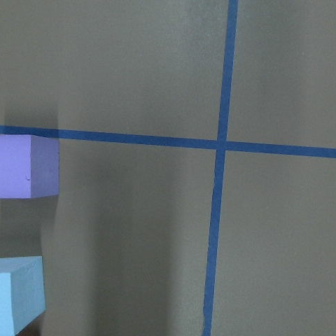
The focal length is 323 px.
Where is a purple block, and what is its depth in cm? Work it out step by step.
Pixel: (13, 167)
Edges: (14, 135), (14, 198)
Size in pixels = 198 - 135 = 63 px
True size ≈ 5.9 cm
Depth = focal length · true size / size in pixels = 323 · 5.9 / 63 = 30.2 cm
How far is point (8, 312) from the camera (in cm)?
29.8
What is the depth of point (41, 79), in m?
0.364
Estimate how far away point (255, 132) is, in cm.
35.0
